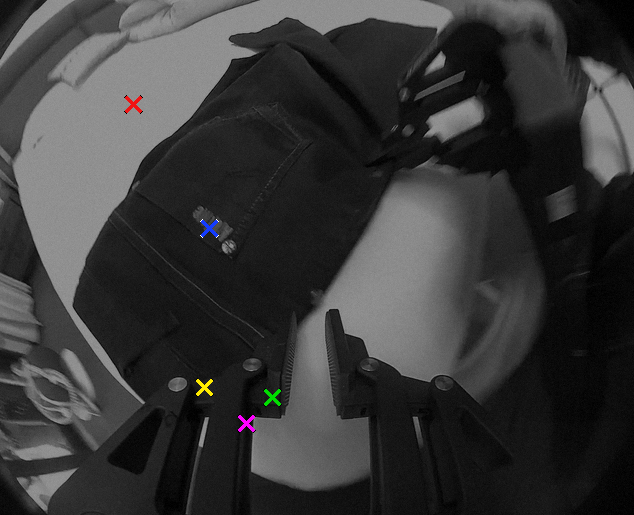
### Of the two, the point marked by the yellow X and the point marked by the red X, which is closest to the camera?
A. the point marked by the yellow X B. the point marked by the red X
A

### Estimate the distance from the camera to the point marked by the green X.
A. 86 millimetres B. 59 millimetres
B

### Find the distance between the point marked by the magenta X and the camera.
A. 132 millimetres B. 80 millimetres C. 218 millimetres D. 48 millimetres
D

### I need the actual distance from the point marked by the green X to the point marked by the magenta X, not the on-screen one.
12 millimetres

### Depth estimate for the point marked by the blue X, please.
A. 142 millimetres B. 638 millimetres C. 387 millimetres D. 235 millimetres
A

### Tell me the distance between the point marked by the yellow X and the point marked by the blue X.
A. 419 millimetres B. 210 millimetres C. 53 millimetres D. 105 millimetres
D

